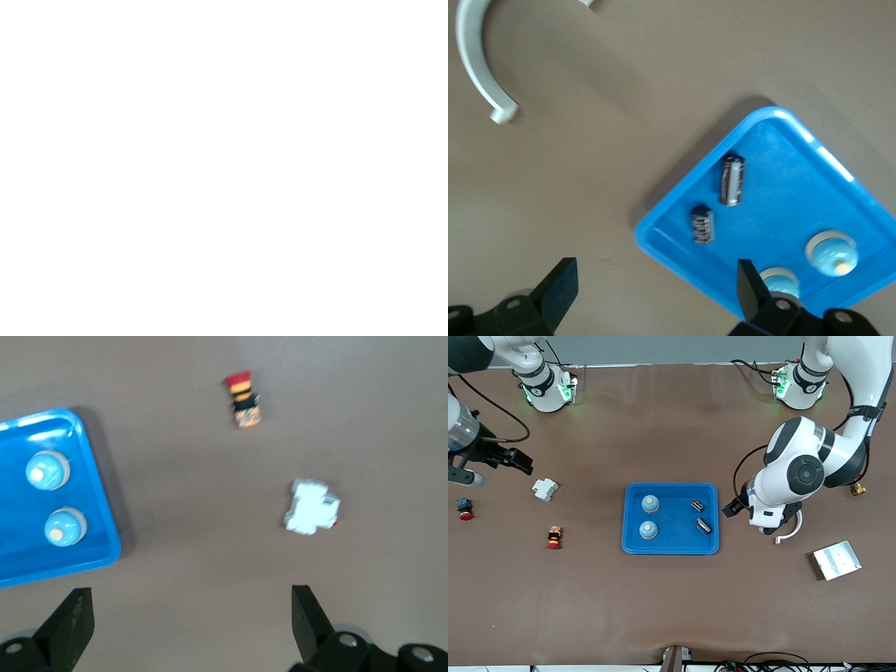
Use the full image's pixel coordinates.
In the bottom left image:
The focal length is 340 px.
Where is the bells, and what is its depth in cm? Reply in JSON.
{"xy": [47, 470], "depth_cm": 51.9}
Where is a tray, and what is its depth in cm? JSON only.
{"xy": [2, 512], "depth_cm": 57.5}
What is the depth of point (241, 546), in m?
0.568
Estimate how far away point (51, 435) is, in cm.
54.4
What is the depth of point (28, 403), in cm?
53.6
